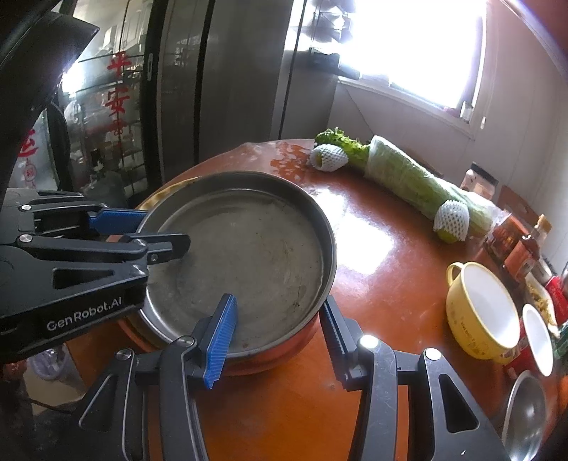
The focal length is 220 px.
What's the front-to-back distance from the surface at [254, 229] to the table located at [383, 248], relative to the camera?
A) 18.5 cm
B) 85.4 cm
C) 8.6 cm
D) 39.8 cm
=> C
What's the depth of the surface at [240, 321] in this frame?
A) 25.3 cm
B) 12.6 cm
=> B
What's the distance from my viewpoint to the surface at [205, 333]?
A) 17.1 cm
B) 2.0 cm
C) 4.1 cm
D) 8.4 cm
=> D
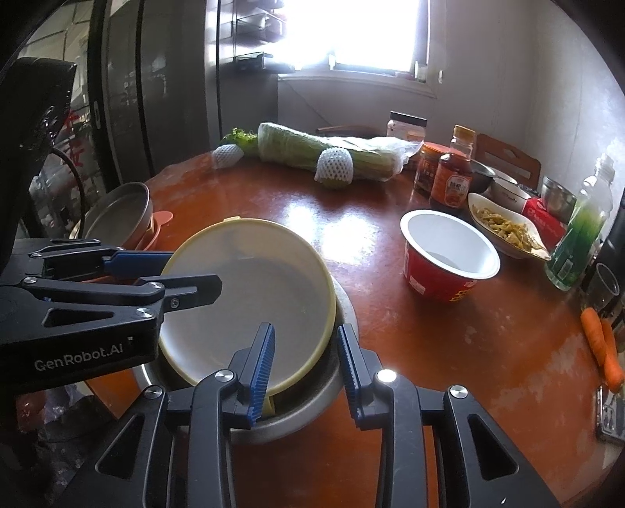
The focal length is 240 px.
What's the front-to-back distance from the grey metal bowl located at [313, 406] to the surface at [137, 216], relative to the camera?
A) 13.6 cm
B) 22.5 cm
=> A
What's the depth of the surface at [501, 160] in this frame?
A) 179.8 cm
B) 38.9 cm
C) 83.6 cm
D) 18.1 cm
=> C
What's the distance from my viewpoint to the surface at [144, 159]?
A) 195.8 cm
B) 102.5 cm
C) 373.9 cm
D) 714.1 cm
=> B
